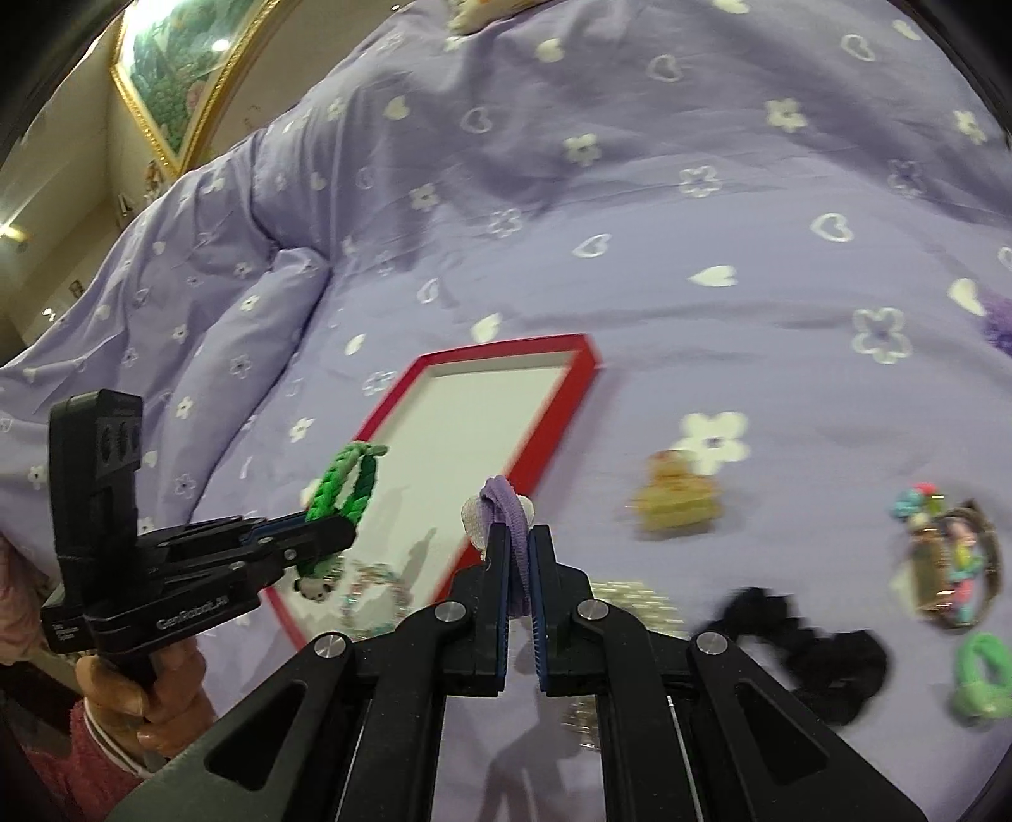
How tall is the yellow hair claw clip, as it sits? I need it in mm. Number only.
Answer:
22
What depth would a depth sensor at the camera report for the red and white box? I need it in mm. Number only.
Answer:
337
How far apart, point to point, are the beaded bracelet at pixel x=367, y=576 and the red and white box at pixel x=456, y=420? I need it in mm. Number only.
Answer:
152
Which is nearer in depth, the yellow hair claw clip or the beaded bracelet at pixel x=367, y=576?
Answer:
yellow hair claw clip
